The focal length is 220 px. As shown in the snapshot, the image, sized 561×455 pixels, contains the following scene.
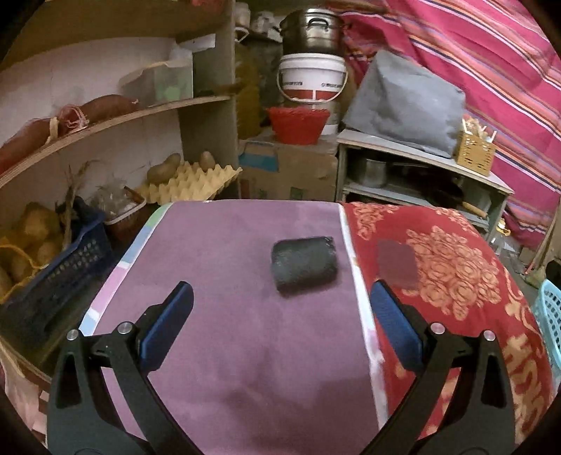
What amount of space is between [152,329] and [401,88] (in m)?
0.90

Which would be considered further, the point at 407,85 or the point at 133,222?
the point at 407,85

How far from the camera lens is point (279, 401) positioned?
145mm

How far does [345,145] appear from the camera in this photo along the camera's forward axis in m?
0.71

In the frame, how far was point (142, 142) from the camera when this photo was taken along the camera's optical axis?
0.60 m

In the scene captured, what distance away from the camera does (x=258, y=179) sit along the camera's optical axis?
2.516 ft

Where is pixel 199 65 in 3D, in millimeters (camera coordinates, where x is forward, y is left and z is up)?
(570, 284, 549)

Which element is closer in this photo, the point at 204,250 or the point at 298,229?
the point at 204,250

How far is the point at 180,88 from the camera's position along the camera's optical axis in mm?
475

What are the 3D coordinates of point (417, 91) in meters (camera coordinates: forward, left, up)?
(0.569, -0.501, 0.482)

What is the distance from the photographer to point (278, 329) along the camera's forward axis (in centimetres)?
21.4

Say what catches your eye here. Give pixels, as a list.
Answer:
- dark blue crate (53, 280)
- dark mesh cup (303, 264)

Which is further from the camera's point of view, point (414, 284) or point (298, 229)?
point (298, 229)

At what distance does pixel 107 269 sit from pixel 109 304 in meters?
0.20

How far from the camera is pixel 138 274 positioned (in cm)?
26.6

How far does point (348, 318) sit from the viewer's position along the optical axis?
22.1 centimetres

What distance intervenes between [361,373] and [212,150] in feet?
2.60

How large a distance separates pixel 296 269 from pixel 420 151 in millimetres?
747
